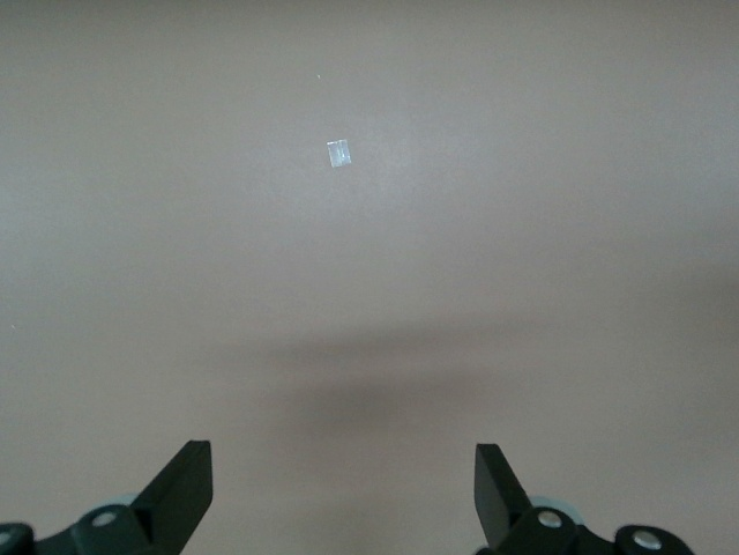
Q: distance the spot at (536,38) and the spot at (345,428)
(Unit: millimeters) Digits only.
A: 532
Q: Of the spot at (536,38) and the spot at (170,464), which has the smaller depth?
A: spot at (170,464)
Q: What's the distance from my viewpoint to the spot at (594,138)? (Unit: millimeters) Digits only.
A: 536
